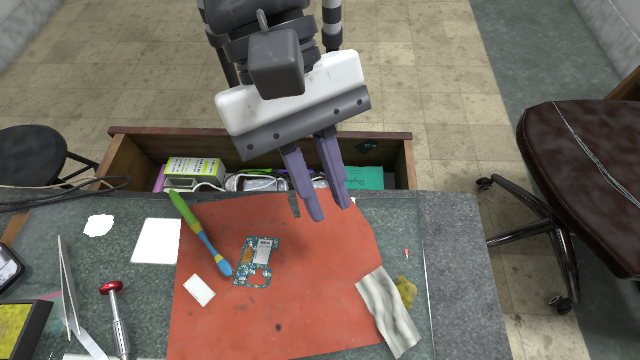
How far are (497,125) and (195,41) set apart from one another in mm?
1758

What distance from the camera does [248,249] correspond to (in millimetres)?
369

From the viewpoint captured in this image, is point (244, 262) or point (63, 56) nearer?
point (244, 262)

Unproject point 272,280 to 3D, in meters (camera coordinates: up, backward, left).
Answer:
(-0.119, -0.352, 0.056)

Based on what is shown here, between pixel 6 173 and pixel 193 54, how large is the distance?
118.7 centimetres

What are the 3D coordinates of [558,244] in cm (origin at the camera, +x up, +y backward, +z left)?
(-21.8, -100.3, -80.5)

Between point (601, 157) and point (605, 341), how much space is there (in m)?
0.66

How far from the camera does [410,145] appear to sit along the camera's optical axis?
1.664 ft

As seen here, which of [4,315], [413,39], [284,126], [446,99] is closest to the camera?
[284,126]

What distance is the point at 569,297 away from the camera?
0.96 metres

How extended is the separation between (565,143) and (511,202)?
1.688ft

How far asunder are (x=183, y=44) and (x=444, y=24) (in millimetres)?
1594

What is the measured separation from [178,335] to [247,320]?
7.6 cm

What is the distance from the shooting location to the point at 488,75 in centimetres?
157.9

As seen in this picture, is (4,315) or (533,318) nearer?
(4,315)

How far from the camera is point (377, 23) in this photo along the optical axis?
184.1 cm

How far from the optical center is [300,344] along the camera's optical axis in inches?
12.49

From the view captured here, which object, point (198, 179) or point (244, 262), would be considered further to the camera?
point (198, 179)

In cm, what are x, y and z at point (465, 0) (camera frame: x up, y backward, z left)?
(116.4, -192.8, -94.4)

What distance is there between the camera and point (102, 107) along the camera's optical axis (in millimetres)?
1568

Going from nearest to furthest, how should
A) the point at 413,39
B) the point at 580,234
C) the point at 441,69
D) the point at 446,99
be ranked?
the point at 580,234 → the point at 446,99 → the point at 441,69 → the point at 413,39

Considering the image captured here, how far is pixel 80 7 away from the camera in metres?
2.06

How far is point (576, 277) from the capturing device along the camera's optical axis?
959 millimetres
